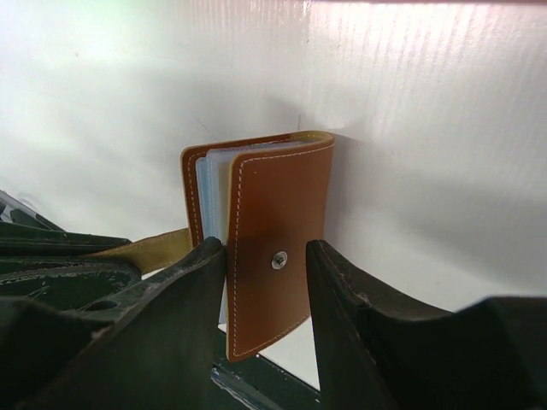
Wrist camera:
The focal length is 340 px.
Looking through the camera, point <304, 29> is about 16 centimeters away.
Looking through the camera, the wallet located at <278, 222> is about 14 centimeters away.
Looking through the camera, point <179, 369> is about 8 centimeters away.
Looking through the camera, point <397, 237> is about 17 centimeters away.
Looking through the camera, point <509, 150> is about 13 centimeters away.
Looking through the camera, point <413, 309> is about 7 centimeters away.
